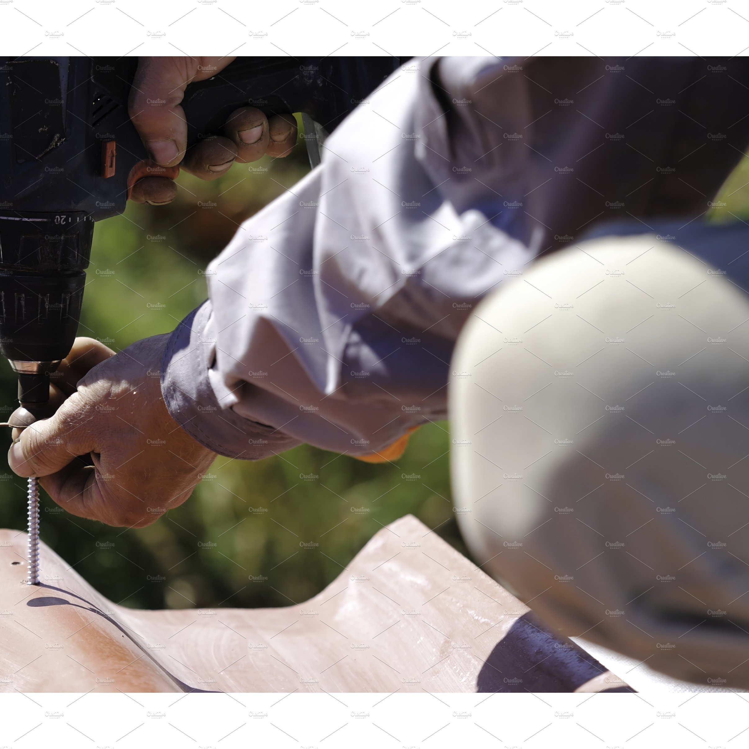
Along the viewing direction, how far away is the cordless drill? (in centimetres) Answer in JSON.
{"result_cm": 59.6}

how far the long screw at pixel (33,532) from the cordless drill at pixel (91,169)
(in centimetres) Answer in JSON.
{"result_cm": 15.2}

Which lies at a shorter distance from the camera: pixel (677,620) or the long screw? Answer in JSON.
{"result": "pixel (677,620)"}

